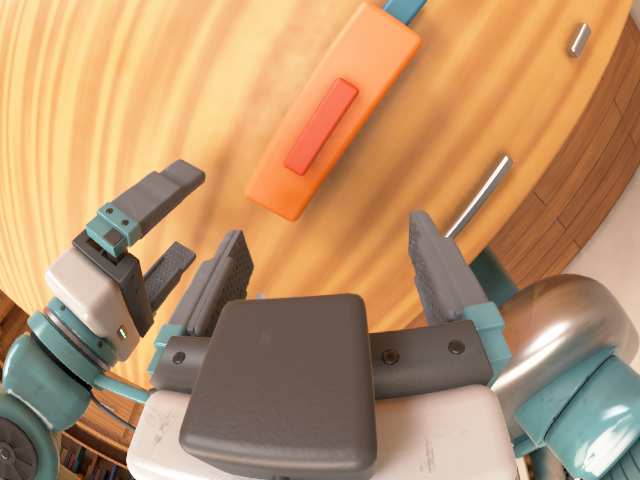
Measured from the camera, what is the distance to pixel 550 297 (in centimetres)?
20.0

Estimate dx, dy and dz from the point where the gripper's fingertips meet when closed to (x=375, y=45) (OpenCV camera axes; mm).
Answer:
(33, -130, -9)

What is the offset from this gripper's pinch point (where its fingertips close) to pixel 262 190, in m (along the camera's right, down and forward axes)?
(-0.049, -0.040, 0.055)

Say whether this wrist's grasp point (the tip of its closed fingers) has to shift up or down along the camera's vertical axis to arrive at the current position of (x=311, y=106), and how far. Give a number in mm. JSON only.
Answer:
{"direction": "up", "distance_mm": 93}

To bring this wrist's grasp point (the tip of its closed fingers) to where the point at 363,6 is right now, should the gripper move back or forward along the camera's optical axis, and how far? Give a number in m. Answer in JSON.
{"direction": "back", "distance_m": 0.024}

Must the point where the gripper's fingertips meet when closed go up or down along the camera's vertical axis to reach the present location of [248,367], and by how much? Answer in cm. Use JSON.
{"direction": "down", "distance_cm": 2.2}

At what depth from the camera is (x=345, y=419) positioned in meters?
0.033

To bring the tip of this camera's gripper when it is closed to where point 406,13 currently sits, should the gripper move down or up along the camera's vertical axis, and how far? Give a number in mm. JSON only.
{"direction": "up", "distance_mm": 170}

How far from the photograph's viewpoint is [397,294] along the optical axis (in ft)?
1.106

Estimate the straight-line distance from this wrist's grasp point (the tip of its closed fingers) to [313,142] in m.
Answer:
0.071

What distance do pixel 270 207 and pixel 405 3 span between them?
0.198 m

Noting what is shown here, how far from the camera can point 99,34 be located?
0.165 metres

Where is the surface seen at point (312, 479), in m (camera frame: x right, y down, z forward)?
(-0.001, 0.040, 0.034)

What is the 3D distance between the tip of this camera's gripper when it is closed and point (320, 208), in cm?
12.2

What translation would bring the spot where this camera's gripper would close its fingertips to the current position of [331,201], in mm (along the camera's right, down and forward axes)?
(8, -38, 113)

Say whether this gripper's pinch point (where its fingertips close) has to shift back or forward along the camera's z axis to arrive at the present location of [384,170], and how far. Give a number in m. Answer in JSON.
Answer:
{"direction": "forward", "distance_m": 0.092}

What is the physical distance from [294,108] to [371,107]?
0.054 metres

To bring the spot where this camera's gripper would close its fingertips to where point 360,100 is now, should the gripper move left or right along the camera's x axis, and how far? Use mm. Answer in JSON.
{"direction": "right", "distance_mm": 24}

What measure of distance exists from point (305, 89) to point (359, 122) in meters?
0.044

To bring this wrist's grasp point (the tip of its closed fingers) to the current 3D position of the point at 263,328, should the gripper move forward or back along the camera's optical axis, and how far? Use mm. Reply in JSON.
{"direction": "back", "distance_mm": 108}
